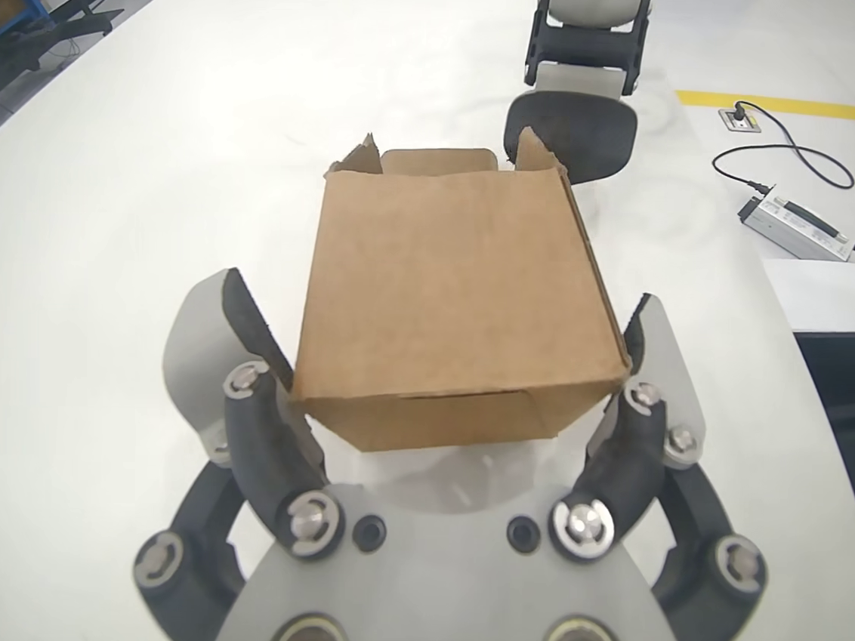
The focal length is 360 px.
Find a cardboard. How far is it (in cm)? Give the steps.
Pixel: (458, 315)
Edge pixels: (306, 296), (601, 282)
Span in pixels = sqrt((601 - 306)^2 + (296 - 282)^2) = 295 px
Real span ≈ 8.1 cm
Depth = focal length * real span / span in pixels = 360 * 8.1 / 295 = 9.9 cm
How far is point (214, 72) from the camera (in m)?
0.319
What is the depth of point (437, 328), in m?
0.091
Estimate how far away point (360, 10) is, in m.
0.388
